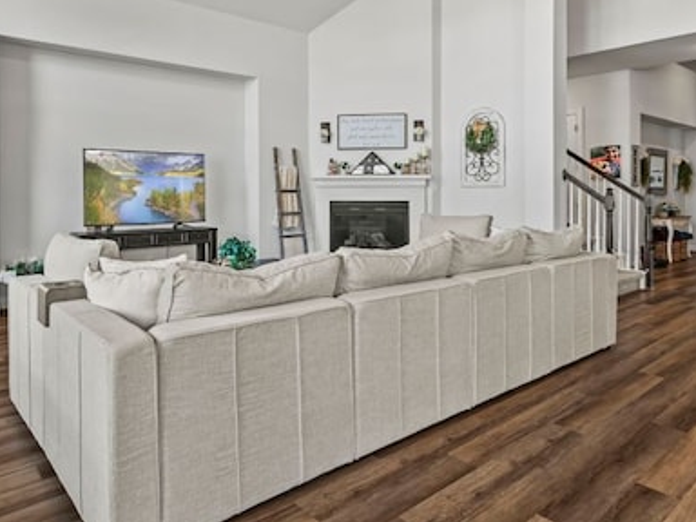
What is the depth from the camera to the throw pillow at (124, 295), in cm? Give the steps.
Edges: (83, 281), (164, 281)
Physical size across the line of sight ≈ 29.1 cm
Apparent size = 164 − 83 = 81 px
Focal length ≈ 550 px
Depth = focal length × physical size ÷ apparent size = 550 × 29.1 ÷ 81 = 197.6 cm
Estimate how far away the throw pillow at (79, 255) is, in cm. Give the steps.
Edges: (43, 256), (119, 256)
Physical size across the line of sight ≈ 38.3 cm
Apparent size = 119 − 43 = 76 px
Depth = focal length × physical size ÷ apparent size = 550 × 38.3 ÷ 76 = 277.2 cm
